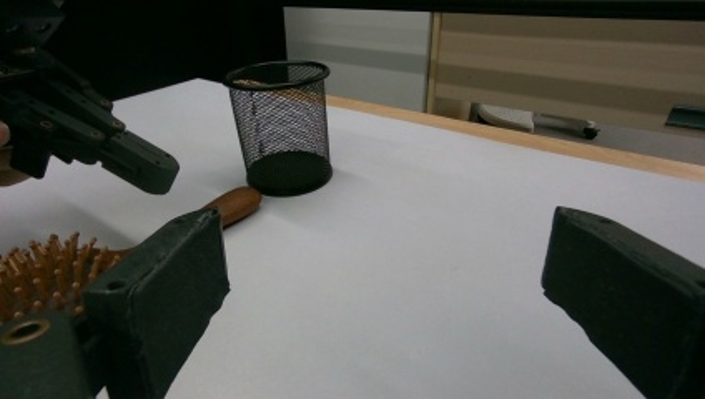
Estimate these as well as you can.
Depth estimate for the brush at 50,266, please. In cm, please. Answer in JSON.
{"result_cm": 21.6}
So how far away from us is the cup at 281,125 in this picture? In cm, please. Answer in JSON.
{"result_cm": 29.0}
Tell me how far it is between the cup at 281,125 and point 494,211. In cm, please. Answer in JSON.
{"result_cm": 18.7}
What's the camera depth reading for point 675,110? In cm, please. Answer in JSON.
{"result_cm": 109.2}
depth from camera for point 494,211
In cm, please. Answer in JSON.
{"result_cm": 29.4}
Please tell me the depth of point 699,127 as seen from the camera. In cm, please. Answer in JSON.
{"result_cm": 108.4}
